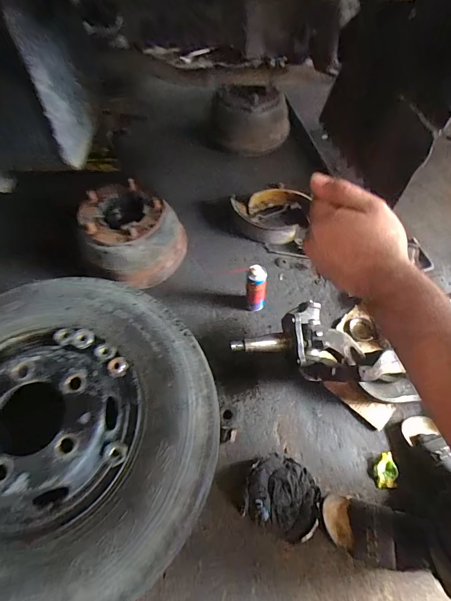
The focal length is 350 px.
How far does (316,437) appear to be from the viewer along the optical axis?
2.869 ft

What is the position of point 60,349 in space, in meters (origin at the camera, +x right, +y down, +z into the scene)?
(-0.367, 0.109, 0.779)

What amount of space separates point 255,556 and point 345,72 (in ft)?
3.845

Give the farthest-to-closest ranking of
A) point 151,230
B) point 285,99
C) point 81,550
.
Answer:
point 285,99, point 151,230, point 81,550

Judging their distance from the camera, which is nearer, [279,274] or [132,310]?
[132,310]

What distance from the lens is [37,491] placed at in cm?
62.6

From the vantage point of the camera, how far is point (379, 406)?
0.902 m

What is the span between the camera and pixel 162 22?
3.186 feet

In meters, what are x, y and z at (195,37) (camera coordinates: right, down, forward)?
(-0.093, -0.826, 1.102)

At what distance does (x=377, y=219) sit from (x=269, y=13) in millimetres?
948

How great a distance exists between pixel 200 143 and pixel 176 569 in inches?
56.95

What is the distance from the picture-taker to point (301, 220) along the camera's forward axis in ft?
4.040

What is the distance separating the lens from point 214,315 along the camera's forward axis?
3.442 feet

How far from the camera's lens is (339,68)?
0.917 m

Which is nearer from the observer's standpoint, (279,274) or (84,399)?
(84,399)

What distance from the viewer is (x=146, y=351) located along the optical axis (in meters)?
0.781

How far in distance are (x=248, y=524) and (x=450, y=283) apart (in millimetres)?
923

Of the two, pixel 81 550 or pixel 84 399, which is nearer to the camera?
pixel 81 550

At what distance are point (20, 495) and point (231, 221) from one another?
0.933 meters

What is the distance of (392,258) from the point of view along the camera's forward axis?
0.949ft

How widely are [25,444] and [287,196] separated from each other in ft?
3.450

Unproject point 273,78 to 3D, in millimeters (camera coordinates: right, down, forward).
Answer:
(145, -666, 1051)

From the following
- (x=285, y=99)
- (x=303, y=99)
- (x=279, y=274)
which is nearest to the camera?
(x=279, y=274)
